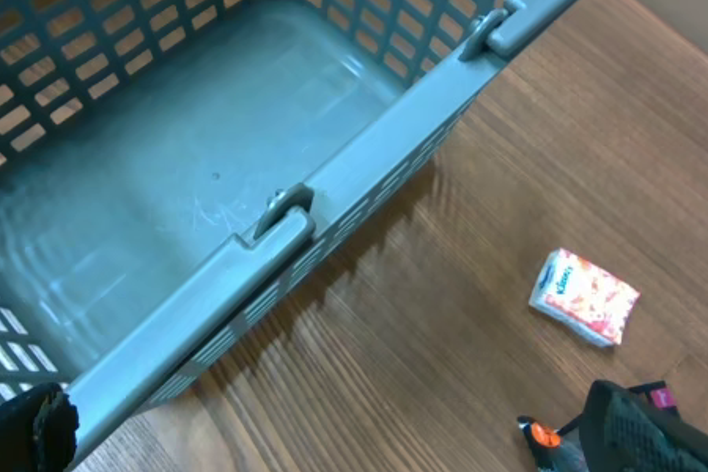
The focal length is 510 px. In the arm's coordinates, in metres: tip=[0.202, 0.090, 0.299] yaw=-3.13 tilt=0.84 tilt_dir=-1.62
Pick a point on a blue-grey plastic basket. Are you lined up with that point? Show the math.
Blue-grey plastic basket: at (132, 117)
Where the gripper would land if lowered straight down: (299, 428)
Offset right in the image ≈ -0.149 m
Offset up in the image ≈ 0.246 m
Image right, in the arm's axes = (cos(yaw), sin(yaw)) = (cos(-3.13), sin(-3.13)) = (-1.000, -0.012)
Image up, in the arm's axes = (-sin(yaw), cos(yaw)) = (0.012, -1.000)
Move = offset right × image right + offset up × image up = -0.149 × (-1.000, -0.012) + 0.246 × (0.012, -1.000) = (0.152, -0.244) m
Goal = tip + move = (0.202, 0.090) + (0.152, -0.244) = (0.354, -0.154) m
Distance to move = √(0.152² + (-0.244)²) = 0.287 m
Lined up (within 0.02 m)? 0.287 ≥ 0.02, so no
